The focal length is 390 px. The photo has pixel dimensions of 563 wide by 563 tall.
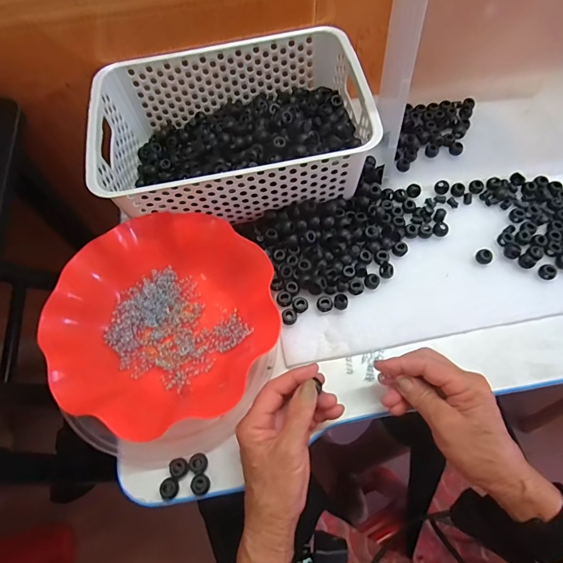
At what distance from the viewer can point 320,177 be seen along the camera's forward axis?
427 millimetres

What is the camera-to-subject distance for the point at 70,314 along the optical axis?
403mm

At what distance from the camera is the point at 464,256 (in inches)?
18.30

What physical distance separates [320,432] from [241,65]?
451 millimetres

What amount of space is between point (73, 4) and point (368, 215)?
16.04 inches

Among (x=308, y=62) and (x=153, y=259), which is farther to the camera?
(x=308, y=62)

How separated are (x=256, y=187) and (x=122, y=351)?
23.0 cm

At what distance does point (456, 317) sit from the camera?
0.44 metres

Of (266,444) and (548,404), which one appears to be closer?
(266,444)

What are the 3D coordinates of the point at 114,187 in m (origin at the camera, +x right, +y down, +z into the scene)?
(-0.192, -0.108, 0.447)

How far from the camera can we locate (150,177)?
504 mm

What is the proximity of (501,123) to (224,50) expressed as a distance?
1.287ft

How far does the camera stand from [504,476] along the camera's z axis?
0.985ft

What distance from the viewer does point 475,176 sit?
0.51m

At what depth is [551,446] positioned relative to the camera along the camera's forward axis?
953mm

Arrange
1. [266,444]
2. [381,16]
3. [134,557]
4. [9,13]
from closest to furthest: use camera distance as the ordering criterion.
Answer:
[266,444], [9,13], [381,16], [134,557]

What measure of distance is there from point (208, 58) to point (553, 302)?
50.3 centimetres

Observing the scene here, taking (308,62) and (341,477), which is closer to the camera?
(308,62)

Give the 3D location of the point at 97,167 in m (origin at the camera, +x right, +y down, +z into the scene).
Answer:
(-0.196, -0.122, 0.414)

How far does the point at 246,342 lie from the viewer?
407 millimetres

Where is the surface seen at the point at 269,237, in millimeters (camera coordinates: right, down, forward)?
(-14, -52, 457)

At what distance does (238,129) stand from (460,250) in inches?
11.79

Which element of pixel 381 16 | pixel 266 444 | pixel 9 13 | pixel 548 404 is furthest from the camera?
pixel 548 404
